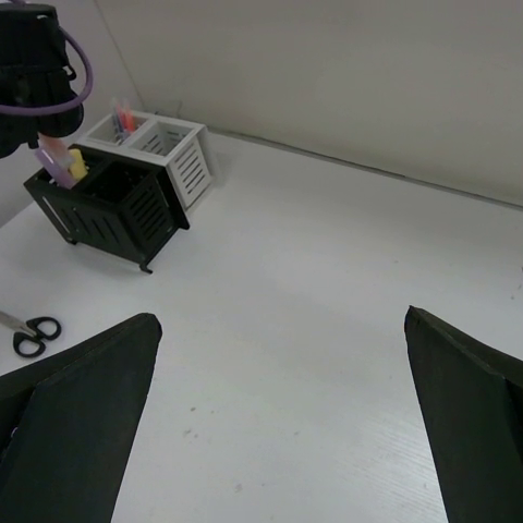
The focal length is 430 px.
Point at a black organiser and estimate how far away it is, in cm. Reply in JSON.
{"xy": [123, 211], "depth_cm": 57.6}
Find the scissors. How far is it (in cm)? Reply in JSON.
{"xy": [28, 332], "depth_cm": 60.9}
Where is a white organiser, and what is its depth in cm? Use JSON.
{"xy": [191, 160], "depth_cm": 67.8}
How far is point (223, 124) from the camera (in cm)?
91.1
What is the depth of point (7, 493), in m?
0.072
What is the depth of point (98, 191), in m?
0.628
